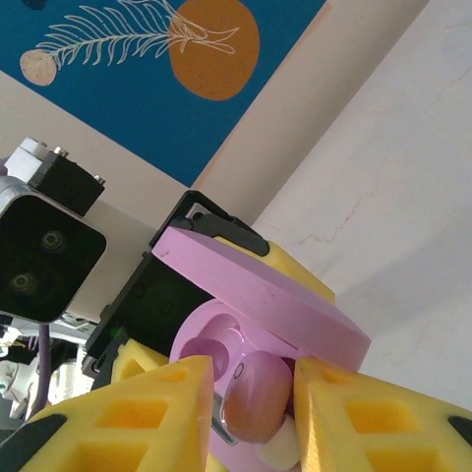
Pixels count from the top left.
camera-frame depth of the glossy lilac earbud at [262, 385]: 3.5 in
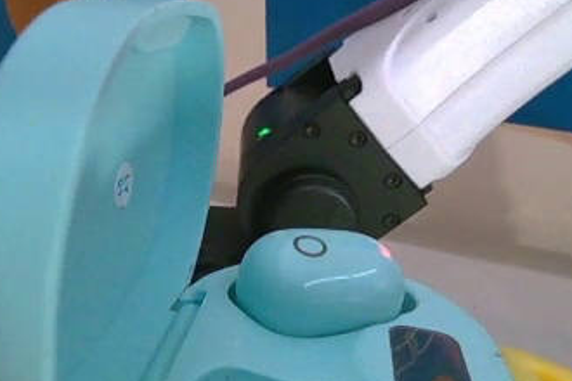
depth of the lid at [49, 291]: 1.9 in
